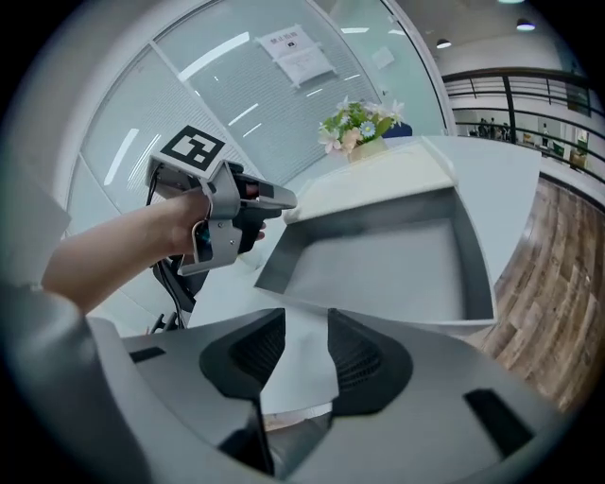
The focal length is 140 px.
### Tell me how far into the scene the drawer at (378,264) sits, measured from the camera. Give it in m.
Around 0.165 meters.

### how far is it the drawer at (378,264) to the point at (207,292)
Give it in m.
It comes to 0.524 meters.

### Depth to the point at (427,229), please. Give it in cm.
It's 14.7 centimeters away.

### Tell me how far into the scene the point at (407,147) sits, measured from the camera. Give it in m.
The camera is 0.176 meters from the point at (407,147).

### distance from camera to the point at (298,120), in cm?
75.8 centimeters.

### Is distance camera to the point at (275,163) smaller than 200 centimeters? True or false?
true

